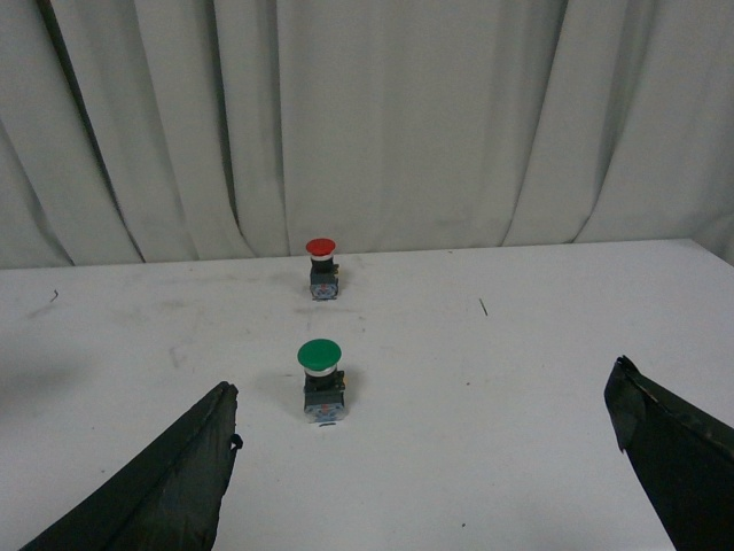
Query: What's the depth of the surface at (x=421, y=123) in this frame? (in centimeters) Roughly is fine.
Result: about 60 cm
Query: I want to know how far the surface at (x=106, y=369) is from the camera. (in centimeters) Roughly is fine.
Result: about 51 cm
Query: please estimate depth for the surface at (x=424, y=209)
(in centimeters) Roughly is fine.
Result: about 68 cm
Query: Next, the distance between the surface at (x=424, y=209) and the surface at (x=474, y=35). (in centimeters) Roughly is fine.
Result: about 23 cm
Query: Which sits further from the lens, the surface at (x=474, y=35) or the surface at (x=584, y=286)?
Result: the surface at (x=584, y=286)
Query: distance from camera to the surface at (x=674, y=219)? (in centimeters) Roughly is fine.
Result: about 72 cm
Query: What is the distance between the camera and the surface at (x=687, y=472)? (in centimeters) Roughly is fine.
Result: about 8 cm
